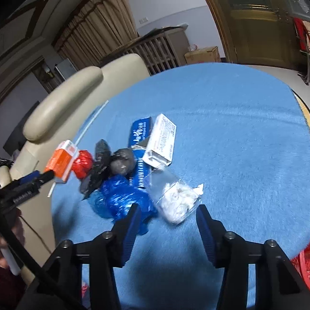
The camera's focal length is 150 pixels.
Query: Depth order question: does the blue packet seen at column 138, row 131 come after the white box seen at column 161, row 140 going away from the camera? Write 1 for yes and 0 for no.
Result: 1
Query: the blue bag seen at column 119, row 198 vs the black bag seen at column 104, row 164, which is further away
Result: The black bag
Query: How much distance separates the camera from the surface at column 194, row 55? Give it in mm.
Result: Approx. 1692mm
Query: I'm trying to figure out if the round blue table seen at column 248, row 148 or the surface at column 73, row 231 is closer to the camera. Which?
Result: The round blue table seen at column 248, row 148
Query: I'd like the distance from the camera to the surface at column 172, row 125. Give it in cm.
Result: Approx. 31.4cm
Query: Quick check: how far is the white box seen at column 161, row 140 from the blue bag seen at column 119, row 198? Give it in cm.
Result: Approx. 13.3cm
